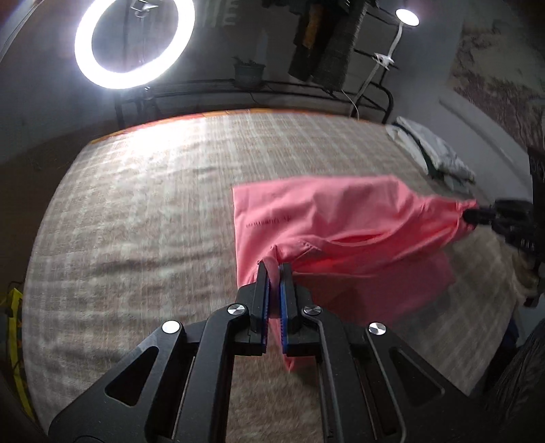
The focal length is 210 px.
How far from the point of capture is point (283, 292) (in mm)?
93

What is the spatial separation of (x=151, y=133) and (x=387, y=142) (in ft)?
1.783

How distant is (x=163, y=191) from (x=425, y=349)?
37.0 centimetres

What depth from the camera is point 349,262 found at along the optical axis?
0.572ft

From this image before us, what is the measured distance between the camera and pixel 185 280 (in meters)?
0.171

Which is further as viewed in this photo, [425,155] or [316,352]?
[425,155]

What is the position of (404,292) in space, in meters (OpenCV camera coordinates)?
(0.144, 0.085, 0.186)

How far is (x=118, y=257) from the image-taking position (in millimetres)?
171

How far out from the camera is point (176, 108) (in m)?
1.075

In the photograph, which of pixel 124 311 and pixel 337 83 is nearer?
pixel 124 311

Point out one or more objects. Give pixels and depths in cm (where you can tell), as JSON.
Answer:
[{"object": "plaid cloth-covered table", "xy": [143, 211], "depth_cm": 21.5}, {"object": "pink garment", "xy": [341, 218]}]

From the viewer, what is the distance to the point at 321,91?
40.85 inches

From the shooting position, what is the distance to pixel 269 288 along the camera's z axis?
10.0cm

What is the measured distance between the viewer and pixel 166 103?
41.20 inches

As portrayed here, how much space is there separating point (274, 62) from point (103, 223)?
140.2cm

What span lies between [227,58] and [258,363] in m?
1.437

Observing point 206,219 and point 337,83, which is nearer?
point 206,219

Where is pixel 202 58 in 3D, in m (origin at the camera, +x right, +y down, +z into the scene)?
(-0.433, -0.965, 0.965)
